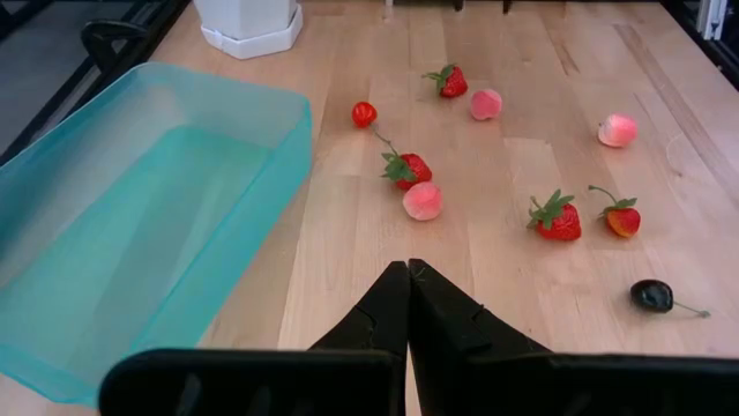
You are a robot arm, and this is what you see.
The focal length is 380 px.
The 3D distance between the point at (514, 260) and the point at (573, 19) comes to 43.2 cm.
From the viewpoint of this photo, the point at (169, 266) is 29.8 cm away.
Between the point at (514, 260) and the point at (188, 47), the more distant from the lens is the point at (188, 47).
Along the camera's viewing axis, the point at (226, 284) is 27.4 cm out.
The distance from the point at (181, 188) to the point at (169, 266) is 8.2 cm.
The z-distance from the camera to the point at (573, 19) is 53.3 cm.
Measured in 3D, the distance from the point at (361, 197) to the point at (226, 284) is 13.5 cm.
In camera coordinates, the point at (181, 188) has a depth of 34.6 cm.
